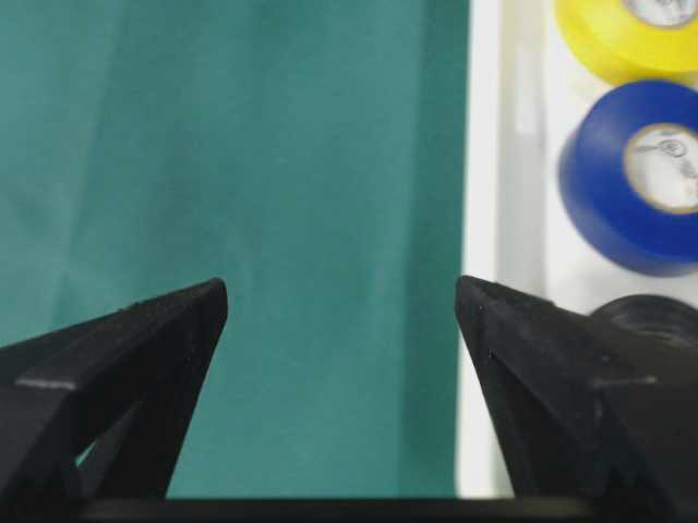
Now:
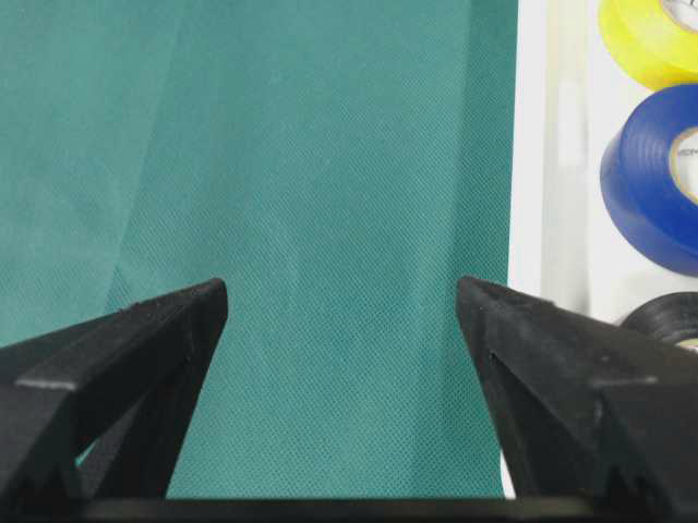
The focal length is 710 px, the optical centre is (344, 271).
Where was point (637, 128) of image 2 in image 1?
[594, 126]
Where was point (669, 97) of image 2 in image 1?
[627, 94]
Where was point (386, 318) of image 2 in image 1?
[343, 322]
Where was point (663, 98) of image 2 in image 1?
[621, 95]
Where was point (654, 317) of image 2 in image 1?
[613, 318]
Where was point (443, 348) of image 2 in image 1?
[400, 351]
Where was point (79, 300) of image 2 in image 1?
[23, 308]
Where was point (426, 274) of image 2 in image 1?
[383, 275]
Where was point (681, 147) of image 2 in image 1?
[637, 145]
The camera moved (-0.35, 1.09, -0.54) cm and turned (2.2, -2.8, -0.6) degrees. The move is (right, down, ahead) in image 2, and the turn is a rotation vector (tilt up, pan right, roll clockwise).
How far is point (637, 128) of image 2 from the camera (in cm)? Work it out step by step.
Same point in image 1: (594, 126)
Lens distortion: small
Without the rotation = (594, 126) rotated by (-2.2, 2.8, 0.6) degrees = (633, 155)
Shift in y = 155 - 128 = 27 px
Pixels from centre = 155 - 271 = -116 px
Depth = (focal length × move down - pixels from centre × move ahead) / shift = (710 × 1.09 - (-116) × (-0.54)) / 27 = (773.9 - 62.64) / 27 = 711.26 / 27 = 26.3 cm
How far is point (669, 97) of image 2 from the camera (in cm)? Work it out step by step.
Same point in image 1: (627, 94)
Lens distortion: small
Without the rotation = (627, 94) rotated by (-2.2, 2.8, 0.6) degrees = (667, 122)
Shift in y = 122 - 97 = 25 px
Pixels from centre = 122 - 271 = -149 px
Depth = (focal length × move down - pixels from centre × move ahead) / shift = (710 × 1.09 - (-149) × (-0.54)) / 25 = (773.9 - 80.46) / 25 = 693.44 / 25 = 27.7 cm
